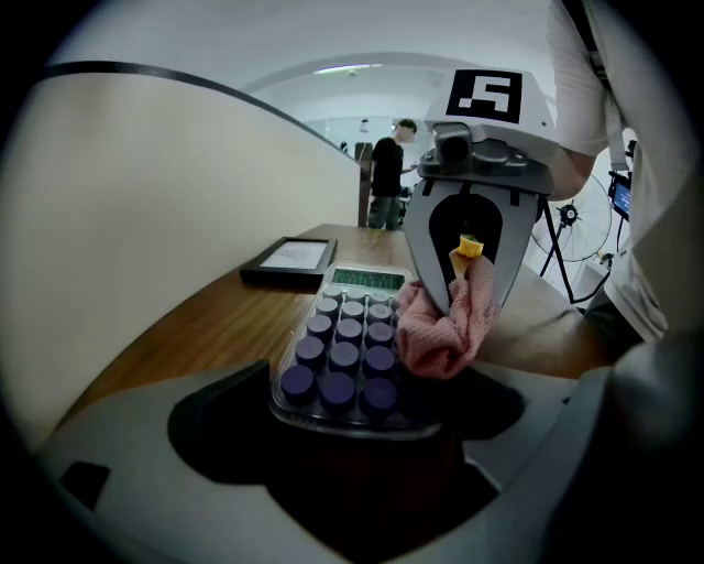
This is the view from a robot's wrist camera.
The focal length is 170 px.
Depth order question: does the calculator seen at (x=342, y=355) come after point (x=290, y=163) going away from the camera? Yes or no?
no
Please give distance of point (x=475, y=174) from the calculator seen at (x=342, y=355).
roughly 17.3 cm
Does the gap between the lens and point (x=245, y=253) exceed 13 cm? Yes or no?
yes
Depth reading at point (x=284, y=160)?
roughly 27.7 cm
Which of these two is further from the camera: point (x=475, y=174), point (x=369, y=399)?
point (x=475, y=174)
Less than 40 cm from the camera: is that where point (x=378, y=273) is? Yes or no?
yes
